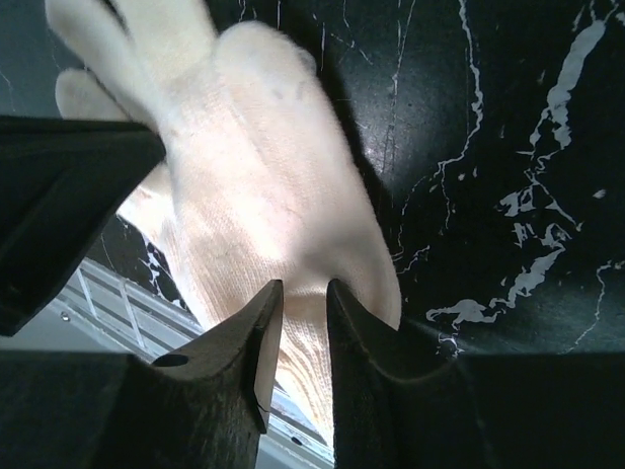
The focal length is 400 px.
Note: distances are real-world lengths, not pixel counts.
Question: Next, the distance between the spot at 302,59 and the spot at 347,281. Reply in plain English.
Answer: approx 74mm

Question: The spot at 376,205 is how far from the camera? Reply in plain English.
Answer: Roughly 127mm from the viewpoint.

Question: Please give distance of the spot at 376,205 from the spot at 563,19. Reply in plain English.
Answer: Roughly 66mm in a straight line.

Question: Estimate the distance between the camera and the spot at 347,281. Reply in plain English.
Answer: The depth is 141mm.

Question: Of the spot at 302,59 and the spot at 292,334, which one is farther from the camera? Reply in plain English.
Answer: The spot at 292,334 is further away.

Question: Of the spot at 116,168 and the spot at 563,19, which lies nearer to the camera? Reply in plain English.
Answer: It looks like the spot at 563,19 is nearer.

